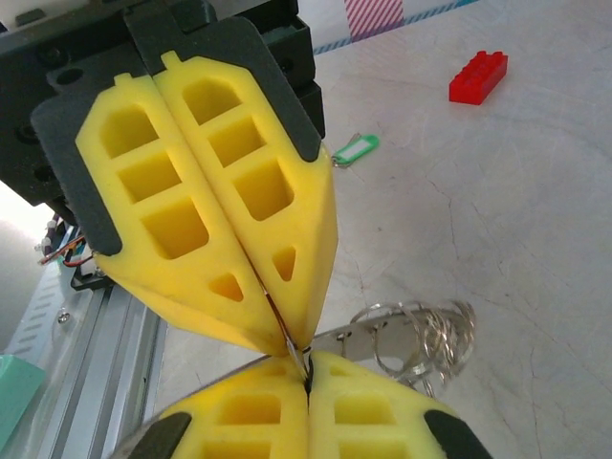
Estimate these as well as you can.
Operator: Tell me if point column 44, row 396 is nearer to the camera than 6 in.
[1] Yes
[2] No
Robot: [2] No
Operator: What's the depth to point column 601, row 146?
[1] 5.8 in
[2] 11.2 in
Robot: [2] 11.2 in
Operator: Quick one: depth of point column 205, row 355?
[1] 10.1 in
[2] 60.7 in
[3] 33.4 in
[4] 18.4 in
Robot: [1] 10.1 in
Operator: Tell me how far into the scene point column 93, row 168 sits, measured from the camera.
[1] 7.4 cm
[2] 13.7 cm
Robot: [1] 7.4 cm
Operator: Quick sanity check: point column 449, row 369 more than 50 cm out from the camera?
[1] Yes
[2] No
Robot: [2] No
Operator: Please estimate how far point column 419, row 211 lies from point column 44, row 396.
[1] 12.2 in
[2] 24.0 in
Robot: [1] 12.2 in
